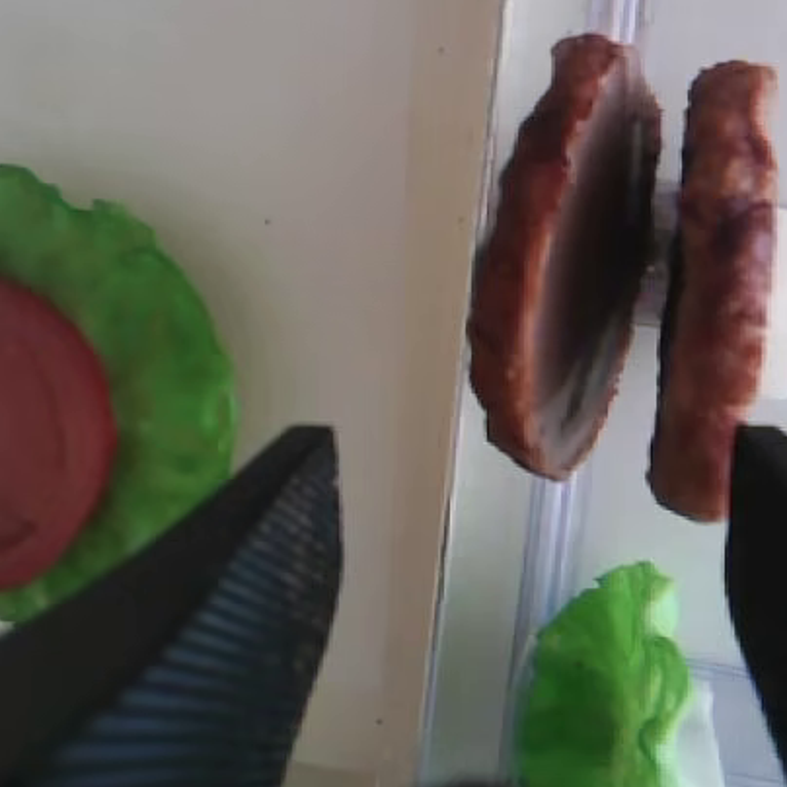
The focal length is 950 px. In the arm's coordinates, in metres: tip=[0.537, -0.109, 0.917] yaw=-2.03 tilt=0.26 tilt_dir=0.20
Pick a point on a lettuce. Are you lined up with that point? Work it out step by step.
Lettuce: at (604, 702)
Going straight down, the gripper lands at: (581, 371)
Error right in the picture ≈ 0.003 m
Error up in the picture ≈ -0.103 m
Picture right, in the arm's axes = (cos(yaw), sin(yaw)) = (cos(-2.03), sin(-2.03)) = (-0.443, -0.896)
Picture up, in the arm's axes = (-sin(yaw), cos(yaw)) = (0.896, -0.443)
Move = error right × picture right + error up × picture up = 0.003 × (-0.443, -0.896) + (-0.103) × (0.896, -0.443) = (-0.094, 0.043) m
New position = tip + move = (0.537, -0.109) + (-0.094, 0.043) = (0.443, -0.066) m
Length of the move = √((-0.094)² + 0.043²) = 0.103 m
Lined up (within 0.02 m)? 0.103 ≥ 0.02, so no
